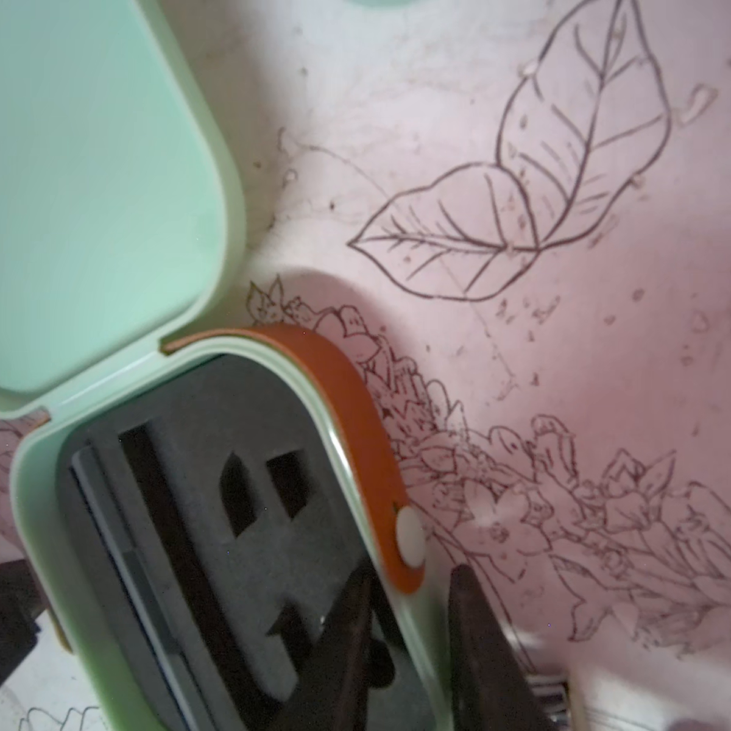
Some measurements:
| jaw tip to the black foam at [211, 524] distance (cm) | 5 |
